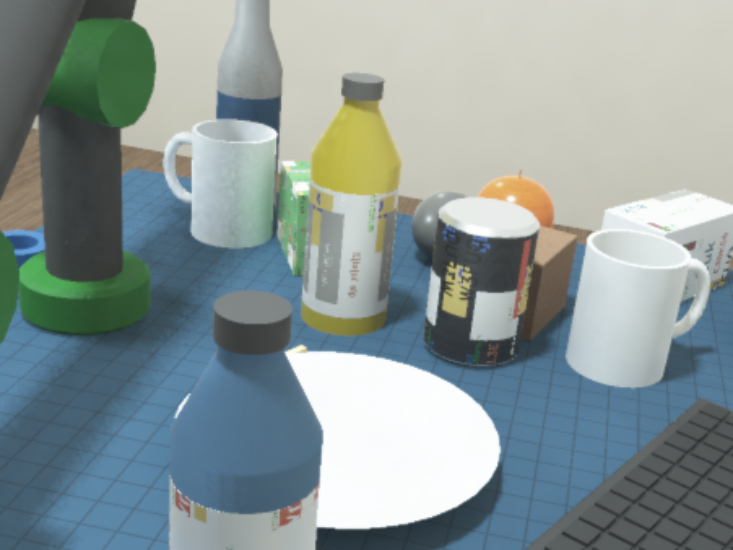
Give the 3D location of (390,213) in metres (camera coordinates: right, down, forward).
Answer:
(0.018, -0.045, 0.775)

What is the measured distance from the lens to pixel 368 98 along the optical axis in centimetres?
74.5

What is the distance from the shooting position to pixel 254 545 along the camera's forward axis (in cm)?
41.1

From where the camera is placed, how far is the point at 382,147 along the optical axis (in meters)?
0.754

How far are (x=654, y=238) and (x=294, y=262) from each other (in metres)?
0.298

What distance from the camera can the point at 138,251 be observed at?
2.996 ft

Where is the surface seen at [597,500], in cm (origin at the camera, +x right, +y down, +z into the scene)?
(13.4, 13.1, 59.3)

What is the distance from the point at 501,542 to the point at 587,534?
0.160ft

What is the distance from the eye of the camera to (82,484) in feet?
1.960

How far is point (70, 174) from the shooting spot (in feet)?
2.399

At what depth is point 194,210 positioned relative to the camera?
3.100 ft

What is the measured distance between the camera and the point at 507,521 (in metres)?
0.595

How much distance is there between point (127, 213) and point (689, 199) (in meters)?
0.523

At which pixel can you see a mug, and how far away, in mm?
(631, 306), 733 mm

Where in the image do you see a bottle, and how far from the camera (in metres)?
(242, 516), 0.404 metres
